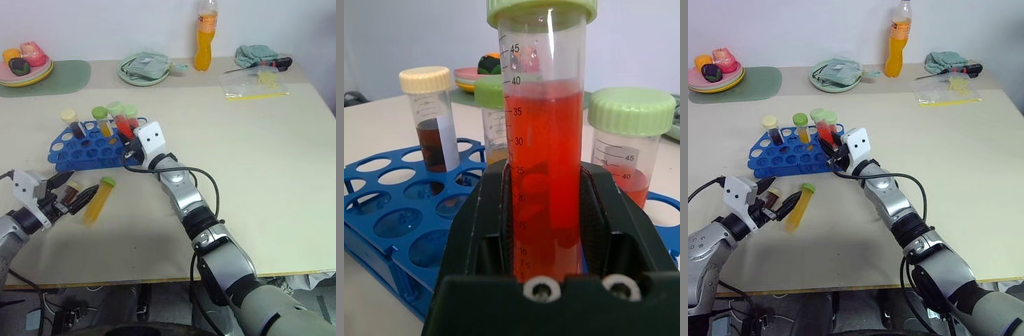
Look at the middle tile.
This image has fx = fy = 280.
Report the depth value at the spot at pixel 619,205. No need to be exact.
71 mm
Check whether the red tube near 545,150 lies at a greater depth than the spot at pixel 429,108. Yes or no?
no
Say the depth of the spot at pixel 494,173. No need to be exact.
86 mm
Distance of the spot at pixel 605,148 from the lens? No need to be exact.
94 mm
